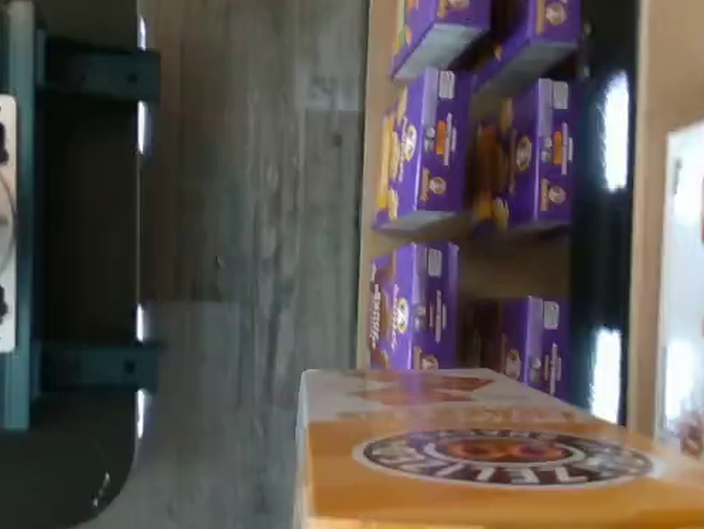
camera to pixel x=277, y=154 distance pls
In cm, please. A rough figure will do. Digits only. 109
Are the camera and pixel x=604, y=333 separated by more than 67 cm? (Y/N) N.
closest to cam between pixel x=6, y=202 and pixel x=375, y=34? pixel x=6, y=202
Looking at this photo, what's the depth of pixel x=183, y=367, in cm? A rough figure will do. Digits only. 105
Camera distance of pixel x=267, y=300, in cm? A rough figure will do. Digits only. 107
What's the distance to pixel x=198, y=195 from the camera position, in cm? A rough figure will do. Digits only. 106
